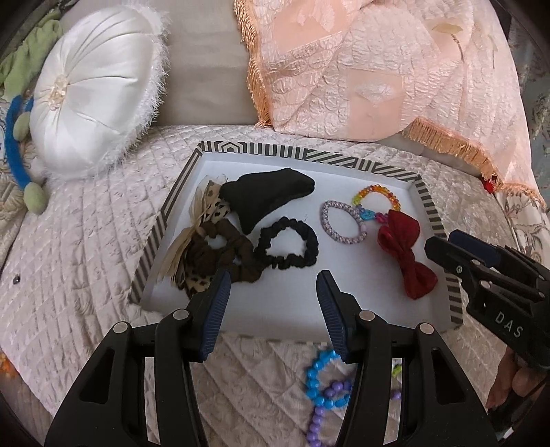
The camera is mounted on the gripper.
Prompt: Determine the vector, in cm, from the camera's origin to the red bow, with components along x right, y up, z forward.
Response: 12.6, -1.3, 19.0

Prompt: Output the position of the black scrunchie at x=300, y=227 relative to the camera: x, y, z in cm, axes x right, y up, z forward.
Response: 2.8, -0.2, 21.0

